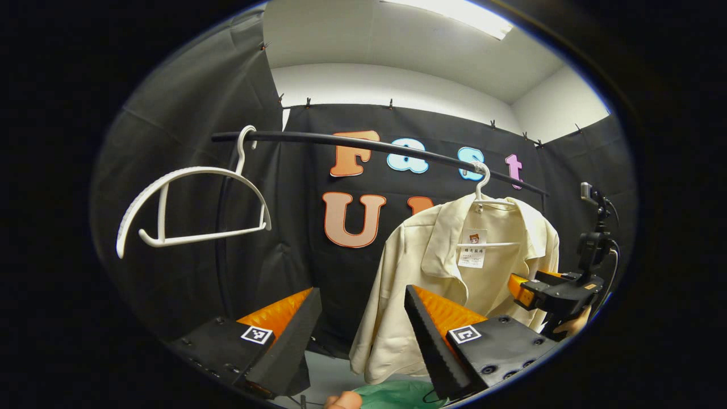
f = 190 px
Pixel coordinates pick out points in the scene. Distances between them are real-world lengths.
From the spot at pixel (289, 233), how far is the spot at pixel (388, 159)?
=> 70.3 cm.
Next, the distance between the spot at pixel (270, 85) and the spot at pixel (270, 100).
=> 10.8 cm.
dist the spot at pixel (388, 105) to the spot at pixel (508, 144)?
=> 91.3 cm.
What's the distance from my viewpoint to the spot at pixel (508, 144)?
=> 88.5 cm.
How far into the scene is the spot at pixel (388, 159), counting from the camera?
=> 94.8 cm.
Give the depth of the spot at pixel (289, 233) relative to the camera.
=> 91.9 cm.
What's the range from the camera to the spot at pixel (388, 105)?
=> 108.5 cm.
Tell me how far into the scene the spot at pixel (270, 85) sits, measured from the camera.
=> 67.6 cm.
